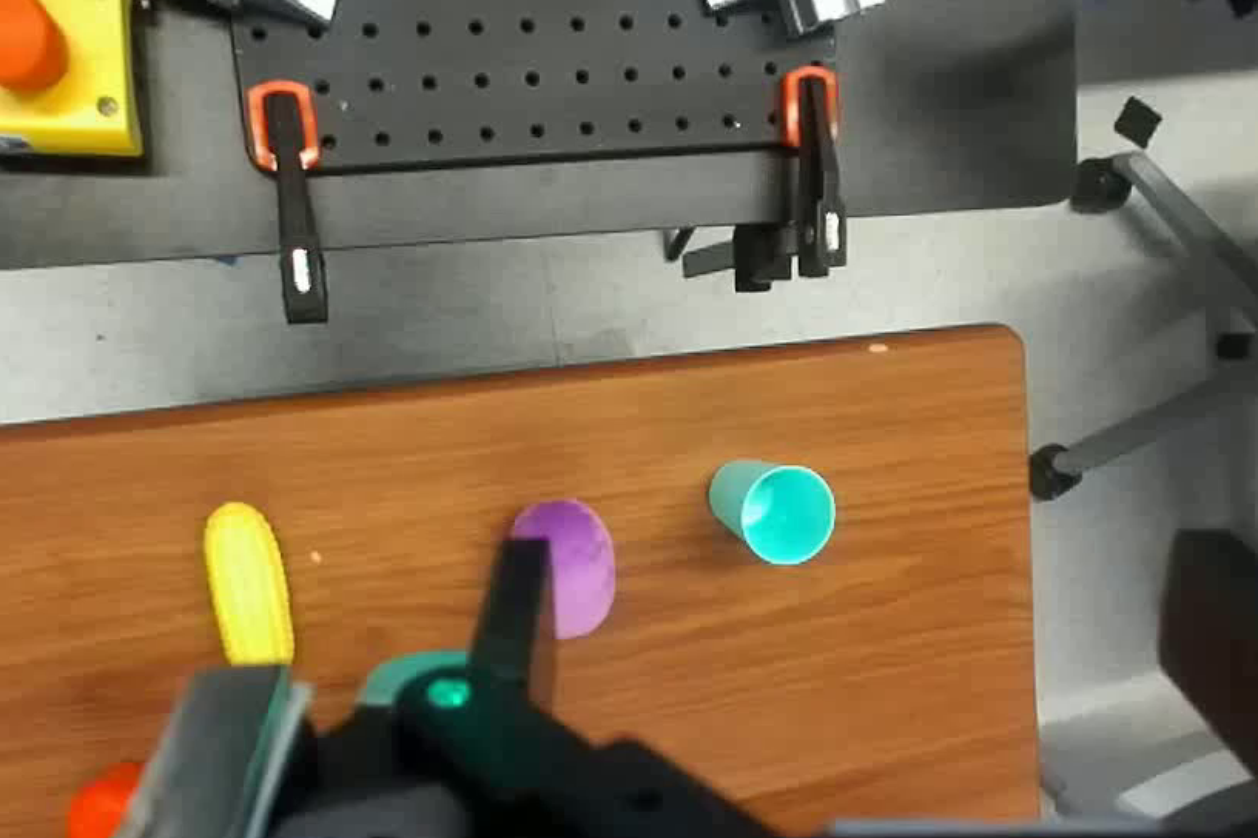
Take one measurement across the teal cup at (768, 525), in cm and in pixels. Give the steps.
Real size ≈ 5.1 cm
Endpoints: (764, 559), (777, 465)
Apparent size = sqrt((777 - 764)^2 + (559 - 465)^2) = 95 px
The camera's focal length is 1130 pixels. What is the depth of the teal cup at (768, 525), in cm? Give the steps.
Depth = focal length * real size / apparent size = 1130 * 5.1 / 95 = 60.7 cm
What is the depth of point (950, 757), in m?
0.69
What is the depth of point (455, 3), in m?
0.56
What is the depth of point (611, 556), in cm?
55.9
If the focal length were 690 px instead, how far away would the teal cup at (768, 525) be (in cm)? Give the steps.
Depth = focal length * real size / apparent size = 690 * 5.1 / 95 = 37.0 cm
